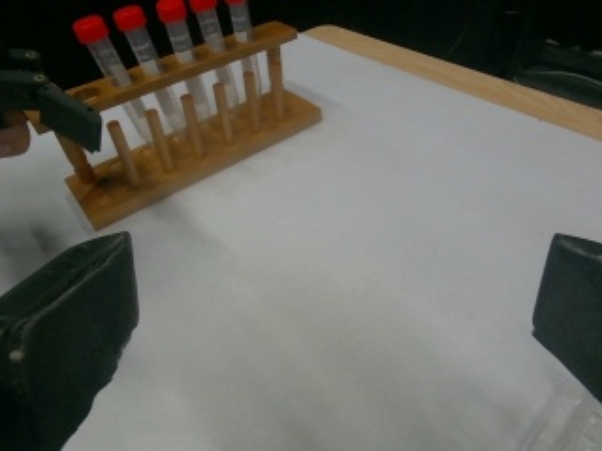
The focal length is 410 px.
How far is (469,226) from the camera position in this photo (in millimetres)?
308

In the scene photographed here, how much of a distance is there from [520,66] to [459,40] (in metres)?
0.346

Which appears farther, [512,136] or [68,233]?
[512,136]

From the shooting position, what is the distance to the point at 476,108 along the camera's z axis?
0.427 meters

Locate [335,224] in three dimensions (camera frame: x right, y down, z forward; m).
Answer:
(0.027, -0.001, 0.316)

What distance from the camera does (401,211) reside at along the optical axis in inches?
12.71

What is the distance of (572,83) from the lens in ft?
5.530

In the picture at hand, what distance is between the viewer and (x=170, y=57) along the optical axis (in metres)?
0.348

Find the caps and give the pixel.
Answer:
(130, 17)

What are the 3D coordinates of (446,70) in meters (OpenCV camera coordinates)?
(0.189, -0.202, 0.533)

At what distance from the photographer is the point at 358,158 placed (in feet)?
1.229

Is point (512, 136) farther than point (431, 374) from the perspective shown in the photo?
Yes

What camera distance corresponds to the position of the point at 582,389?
8.59 inches

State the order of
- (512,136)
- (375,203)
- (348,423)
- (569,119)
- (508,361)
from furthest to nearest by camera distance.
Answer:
1. (569,119)
2. (512,136)
3. (375,203)
4. (508,361)
5. (348,423)

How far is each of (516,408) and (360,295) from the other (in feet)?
0.341

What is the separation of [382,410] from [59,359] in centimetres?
19.1

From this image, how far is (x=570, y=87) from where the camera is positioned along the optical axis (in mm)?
1671

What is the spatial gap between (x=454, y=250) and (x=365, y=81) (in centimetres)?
26.8
